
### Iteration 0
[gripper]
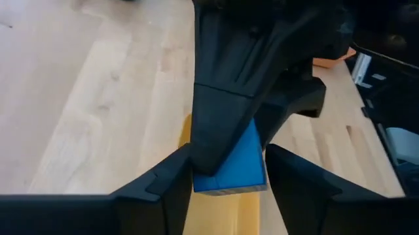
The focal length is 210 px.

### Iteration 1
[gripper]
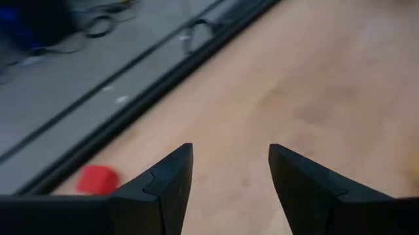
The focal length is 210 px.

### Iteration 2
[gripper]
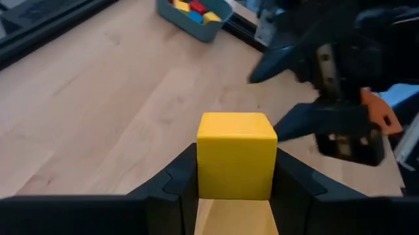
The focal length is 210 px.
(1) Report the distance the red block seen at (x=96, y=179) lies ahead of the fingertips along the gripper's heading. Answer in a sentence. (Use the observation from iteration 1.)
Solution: The axial distance from the jaws to the red block seen at (x=96, y=179) is 8.9 cm.
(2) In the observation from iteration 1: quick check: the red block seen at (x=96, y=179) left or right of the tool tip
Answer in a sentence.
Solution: To bring the tool in line with the red block seen at (x=96, y=179), nudge it left.
